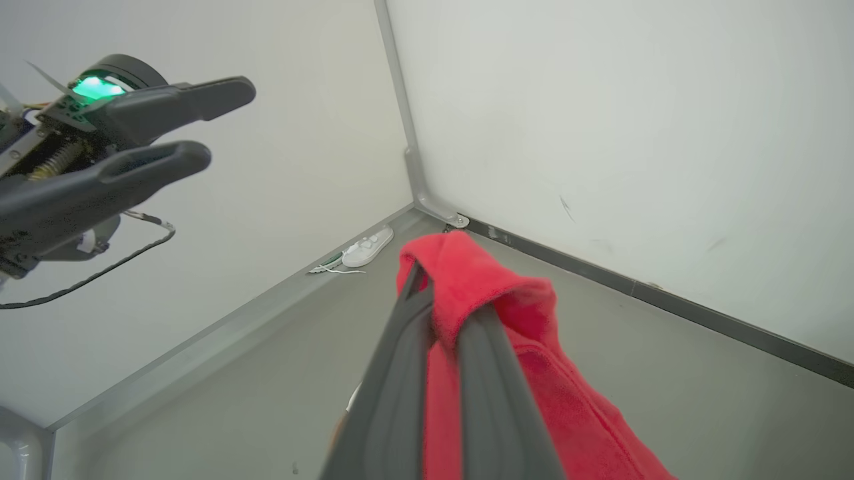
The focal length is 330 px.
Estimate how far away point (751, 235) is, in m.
0.461
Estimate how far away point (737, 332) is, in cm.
54.5
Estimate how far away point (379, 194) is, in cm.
88.4
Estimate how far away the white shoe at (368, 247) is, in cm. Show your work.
True size ~ 16.5 cm
Endpoints: (344, 264), (392, 232)
Apparent size = sqrt((392 - 344)**2 + (264 - 232)**2) = 58 px
Distance = focal length * true size / apparent size = 330 * 16.5 / 58 = 93.9 cm
